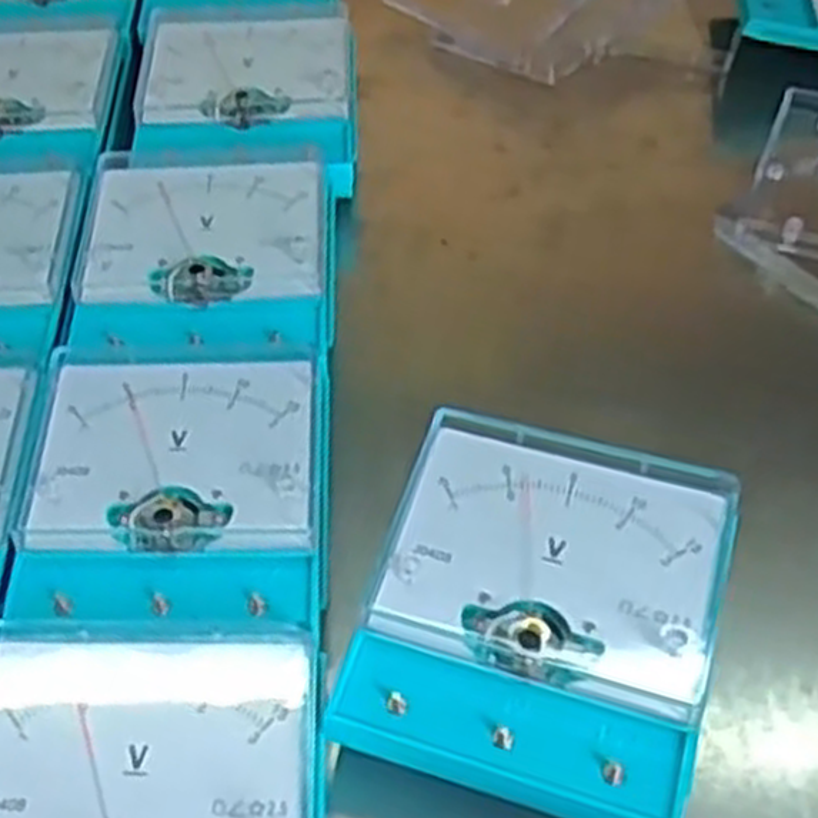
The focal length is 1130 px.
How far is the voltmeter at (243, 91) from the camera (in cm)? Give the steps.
Opposite edges: (137, 81), (353, 81)
Physical size ≈ 10.3 cm
Size in the image = 353 − 137 = 216 px
Distance = focal length × physical size ÷ size in the image = 1130 × 10.3 ÷ 216 = 53.9 cm
